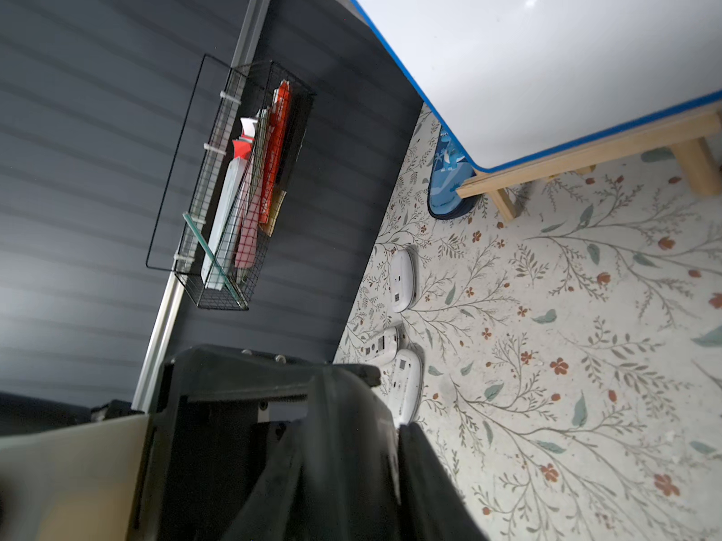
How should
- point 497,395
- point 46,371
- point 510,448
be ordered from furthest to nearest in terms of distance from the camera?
1. point 46,371
2. point 497,395
3. point 510,448

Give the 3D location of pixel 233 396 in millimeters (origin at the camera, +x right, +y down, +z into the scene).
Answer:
(-48, 45, 116)

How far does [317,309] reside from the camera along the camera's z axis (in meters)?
0.723

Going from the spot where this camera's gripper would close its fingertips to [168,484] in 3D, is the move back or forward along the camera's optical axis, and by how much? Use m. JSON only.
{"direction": "forward", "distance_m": 0.018}

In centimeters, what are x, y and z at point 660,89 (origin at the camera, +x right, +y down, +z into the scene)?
(20.4, -11.5, 20.5)

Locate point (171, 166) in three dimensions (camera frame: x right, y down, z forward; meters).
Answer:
(-0.333, -0.171, 0.528)

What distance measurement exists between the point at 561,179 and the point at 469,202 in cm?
12.1

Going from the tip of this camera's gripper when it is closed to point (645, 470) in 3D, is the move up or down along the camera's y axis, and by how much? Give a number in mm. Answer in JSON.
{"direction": "down", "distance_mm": 101}

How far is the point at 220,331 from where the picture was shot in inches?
25.35

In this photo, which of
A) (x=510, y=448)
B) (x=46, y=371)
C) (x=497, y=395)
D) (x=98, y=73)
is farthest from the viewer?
(x=46, y=371)

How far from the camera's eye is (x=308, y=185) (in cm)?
64.4

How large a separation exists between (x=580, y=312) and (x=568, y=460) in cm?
13.4

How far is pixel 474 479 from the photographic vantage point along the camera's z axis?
1.209 ft

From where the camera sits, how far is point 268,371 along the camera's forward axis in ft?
0.379

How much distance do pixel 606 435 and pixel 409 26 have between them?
0.386 m

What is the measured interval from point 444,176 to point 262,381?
46.5 cm

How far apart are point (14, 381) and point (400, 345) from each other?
66.7 cm

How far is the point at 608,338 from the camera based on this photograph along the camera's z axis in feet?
0.942

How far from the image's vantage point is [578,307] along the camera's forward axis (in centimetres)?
31.5

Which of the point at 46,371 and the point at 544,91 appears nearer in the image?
the point at 544,91

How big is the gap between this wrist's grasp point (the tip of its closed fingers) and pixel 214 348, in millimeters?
73

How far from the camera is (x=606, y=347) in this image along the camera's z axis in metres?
0.287

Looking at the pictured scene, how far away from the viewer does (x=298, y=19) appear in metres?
0.558

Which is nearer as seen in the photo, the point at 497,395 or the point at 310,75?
the point at 497,395

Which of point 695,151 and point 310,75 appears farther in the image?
point 310,75

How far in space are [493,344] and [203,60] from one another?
2.029 feet

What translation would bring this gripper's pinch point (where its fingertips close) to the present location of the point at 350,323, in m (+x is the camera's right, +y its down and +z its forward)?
(-0.027, 0.070, 0.642)
